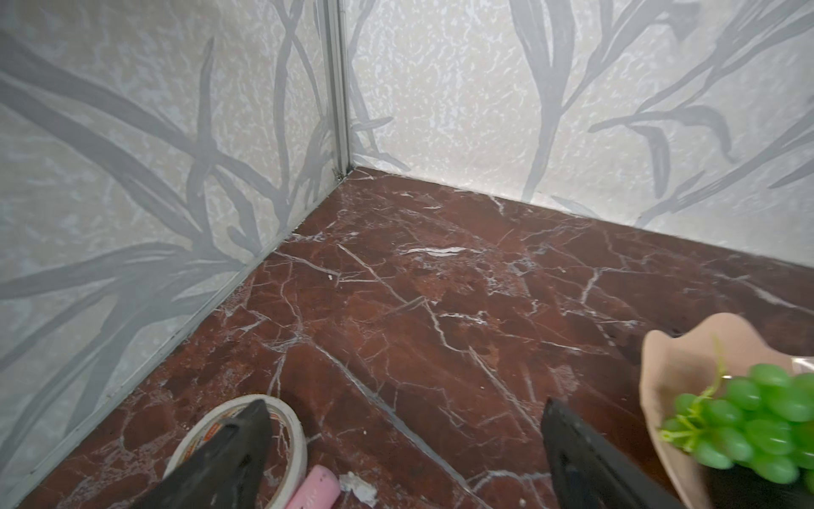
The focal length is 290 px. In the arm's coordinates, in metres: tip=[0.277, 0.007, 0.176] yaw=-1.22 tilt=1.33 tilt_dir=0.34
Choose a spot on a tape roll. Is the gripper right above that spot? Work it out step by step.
Tape roll: at (281, 412)
Going straight down, the gripper lands: below the image
Offset right in the image ~ -0.090 m
Offset up in the image ~ 0.060 m
Image right, in the arm's axes = (cos(yaw), sin(yaw)) = (cos(-1.22), sin(-1.22)) = (0.344, -0.939)
Image up, in the arm's axes = (-sin(yaw), cos(yaw)) = (0.939, 0.344)
Move = offset right * image right + offset up * image up = -0.090 * (0.344, -0.939) + 0.060 * (0.939, 0.344) = (0.025, 0.105) m
Goal = tip + move = (0.277, 0.007) + (0.025, 0.105) = (0.302, 0.112) m
Length of the move = sqrt(0.025**2 + 0.105**2) = 0.108 m
Lined up (within 0.02 m)? 0.108 >= 0.02, so no
